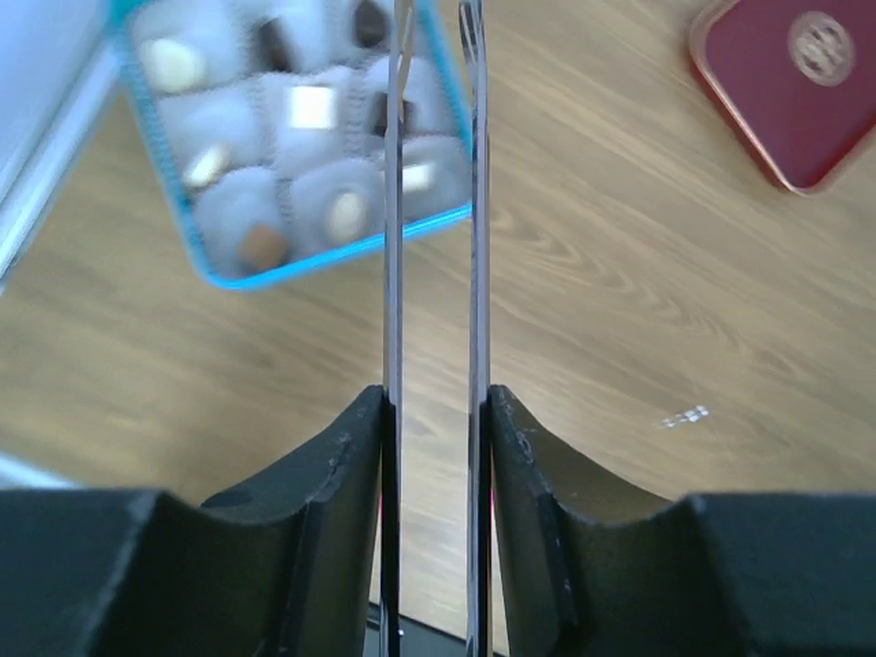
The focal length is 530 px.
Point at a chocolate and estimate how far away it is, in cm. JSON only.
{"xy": [346, 212], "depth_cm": 35.7}
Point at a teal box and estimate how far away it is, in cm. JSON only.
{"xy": [327, 253], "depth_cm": 32.3}
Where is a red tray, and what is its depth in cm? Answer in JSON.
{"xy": [794, 84], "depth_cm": 43.8}
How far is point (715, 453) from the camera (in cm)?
43.6
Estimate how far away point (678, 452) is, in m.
0.430
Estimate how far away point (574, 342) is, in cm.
41.1
